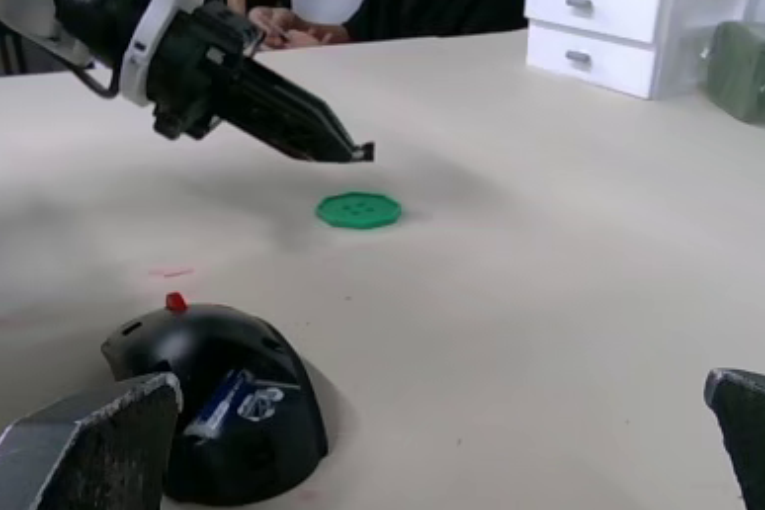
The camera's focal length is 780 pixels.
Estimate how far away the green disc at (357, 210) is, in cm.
44.2
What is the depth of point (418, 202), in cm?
46.5
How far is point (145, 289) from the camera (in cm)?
36.0
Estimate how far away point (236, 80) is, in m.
0.383
